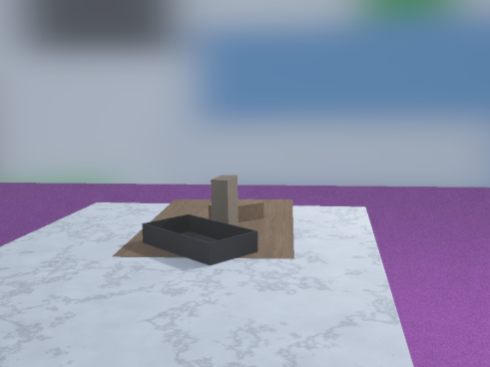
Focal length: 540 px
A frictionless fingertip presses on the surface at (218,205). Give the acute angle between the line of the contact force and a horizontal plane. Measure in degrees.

~0 deg

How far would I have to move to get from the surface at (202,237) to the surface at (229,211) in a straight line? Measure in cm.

~8.1 centimeters

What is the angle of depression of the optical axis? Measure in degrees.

~9 deg

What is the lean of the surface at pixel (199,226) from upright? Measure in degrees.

~0 deg

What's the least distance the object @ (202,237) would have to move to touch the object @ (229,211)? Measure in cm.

~2.6 centimeters

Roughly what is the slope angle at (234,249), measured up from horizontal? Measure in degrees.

~90 deg

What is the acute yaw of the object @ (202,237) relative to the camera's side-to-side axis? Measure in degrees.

~47 deg

